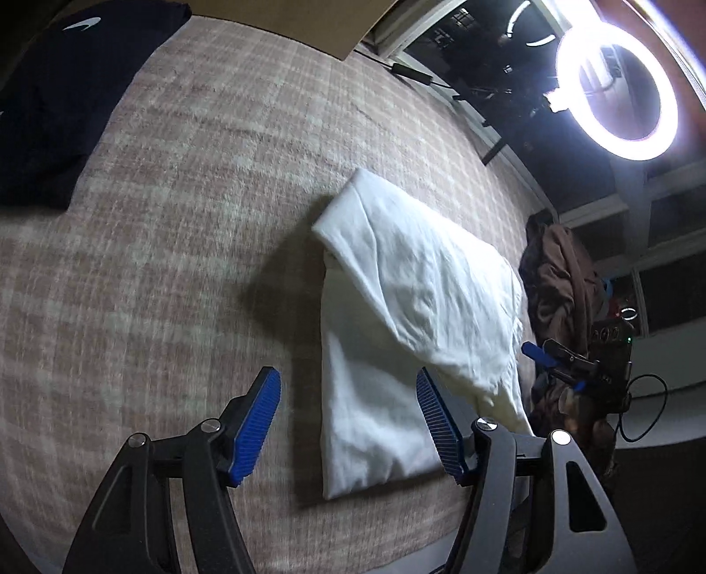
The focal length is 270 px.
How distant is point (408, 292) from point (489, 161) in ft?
1.502

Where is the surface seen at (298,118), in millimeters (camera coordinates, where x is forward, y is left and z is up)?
(198, 45, 155)

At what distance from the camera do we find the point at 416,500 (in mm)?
183

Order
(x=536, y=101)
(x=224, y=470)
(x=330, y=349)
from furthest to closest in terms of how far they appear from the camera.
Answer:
(x=536, y=101) > (x=330, y=349) > (x=224, y=470)

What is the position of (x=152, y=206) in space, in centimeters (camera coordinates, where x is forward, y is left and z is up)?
(12.3, 11.8, 5.3)

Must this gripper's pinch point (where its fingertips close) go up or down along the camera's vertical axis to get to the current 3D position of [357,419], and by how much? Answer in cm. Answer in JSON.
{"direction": "down", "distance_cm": 4.1}

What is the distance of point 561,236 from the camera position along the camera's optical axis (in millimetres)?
423

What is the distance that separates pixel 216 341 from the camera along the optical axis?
0.134 metres

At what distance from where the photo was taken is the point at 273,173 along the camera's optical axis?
0.174 m

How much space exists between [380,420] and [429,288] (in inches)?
3.65

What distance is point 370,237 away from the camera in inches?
6.30

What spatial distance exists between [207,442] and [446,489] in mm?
244

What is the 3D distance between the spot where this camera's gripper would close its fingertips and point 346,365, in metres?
0.033

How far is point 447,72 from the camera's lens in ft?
1.199

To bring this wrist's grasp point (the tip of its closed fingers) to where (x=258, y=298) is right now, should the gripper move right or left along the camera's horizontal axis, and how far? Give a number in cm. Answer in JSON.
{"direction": "left", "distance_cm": 5.4}

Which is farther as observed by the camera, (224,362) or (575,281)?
(575,281)

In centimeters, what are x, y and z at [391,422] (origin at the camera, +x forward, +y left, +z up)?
(16.6, -2.7, -8.4)

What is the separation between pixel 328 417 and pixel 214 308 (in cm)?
9.1

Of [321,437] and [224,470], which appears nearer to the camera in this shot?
[224,470]

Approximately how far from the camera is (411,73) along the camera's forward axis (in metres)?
0.325

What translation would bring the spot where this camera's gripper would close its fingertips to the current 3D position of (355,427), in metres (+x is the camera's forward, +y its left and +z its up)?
(0.022, -0.003, -0.046)

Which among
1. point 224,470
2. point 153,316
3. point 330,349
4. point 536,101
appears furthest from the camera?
point 536,101

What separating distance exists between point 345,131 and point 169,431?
0.273 metres

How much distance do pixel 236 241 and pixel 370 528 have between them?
0.230m

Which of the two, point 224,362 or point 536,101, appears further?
point 536,101

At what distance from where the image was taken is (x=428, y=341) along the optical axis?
6.57 inches

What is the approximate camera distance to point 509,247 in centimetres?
38.9
